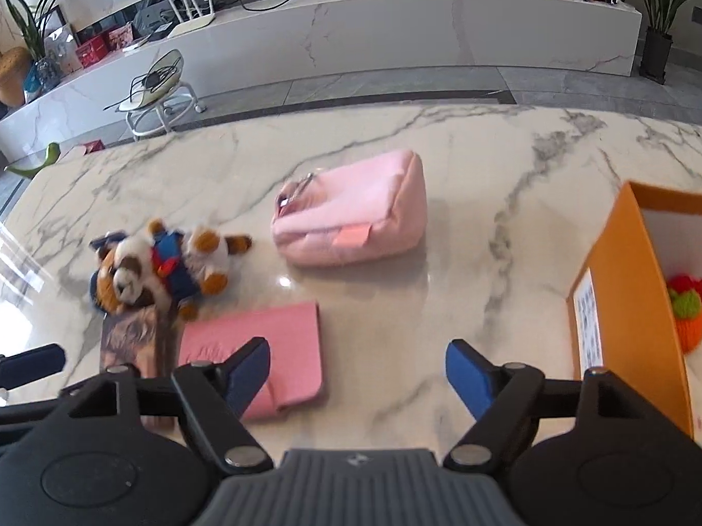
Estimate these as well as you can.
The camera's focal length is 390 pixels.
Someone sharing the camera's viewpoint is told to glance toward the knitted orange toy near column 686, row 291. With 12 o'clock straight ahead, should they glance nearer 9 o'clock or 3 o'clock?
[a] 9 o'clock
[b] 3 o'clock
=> b
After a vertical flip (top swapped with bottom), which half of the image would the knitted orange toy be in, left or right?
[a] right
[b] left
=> a
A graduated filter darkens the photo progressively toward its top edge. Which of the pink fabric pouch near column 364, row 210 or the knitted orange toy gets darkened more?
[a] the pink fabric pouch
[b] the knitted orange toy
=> a
